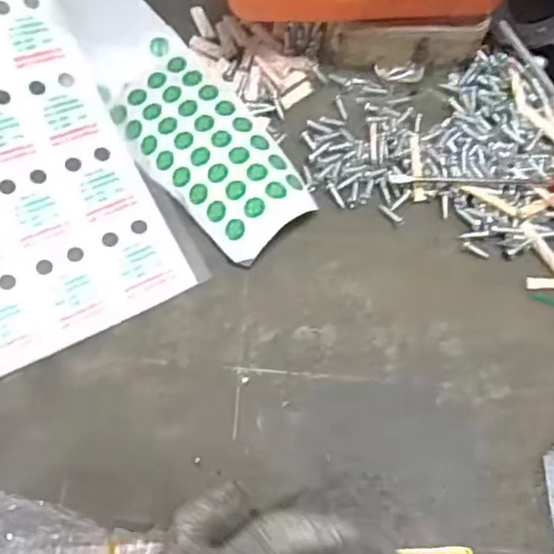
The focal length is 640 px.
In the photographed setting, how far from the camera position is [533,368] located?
0.287 metres

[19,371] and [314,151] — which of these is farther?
[314,151]

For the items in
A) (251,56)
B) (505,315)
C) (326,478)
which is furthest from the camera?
(251,56)

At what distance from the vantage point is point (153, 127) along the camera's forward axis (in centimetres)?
31.5

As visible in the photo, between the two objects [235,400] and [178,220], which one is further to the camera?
[178,220]

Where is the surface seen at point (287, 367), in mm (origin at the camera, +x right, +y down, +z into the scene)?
(5, 40, 281)

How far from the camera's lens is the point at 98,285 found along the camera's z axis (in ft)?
0.938

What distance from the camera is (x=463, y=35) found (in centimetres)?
32.3

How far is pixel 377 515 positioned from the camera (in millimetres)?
260

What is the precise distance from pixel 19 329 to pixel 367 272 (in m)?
0.158

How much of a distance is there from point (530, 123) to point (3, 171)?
0.818 feet

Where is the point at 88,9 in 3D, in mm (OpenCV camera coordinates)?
(-95, -134, 324)

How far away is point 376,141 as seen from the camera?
32.2 cm

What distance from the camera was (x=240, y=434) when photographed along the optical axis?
0.266m

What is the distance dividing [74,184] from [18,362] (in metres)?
0.088

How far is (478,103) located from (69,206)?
0.208 meters

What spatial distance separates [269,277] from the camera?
11.63 inches

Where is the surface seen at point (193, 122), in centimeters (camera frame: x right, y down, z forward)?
(-4.1, -7.4, 31.2)

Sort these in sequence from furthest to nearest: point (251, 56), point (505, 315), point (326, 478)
point (251, 56), point (505, 315), point (326, 478)

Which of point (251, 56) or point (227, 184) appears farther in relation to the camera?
point (251, 56)

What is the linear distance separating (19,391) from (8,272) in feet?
0.176

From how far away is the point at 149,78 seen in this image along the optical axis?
12.75 inches

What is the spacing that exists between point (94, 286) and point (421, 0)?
0.636ft
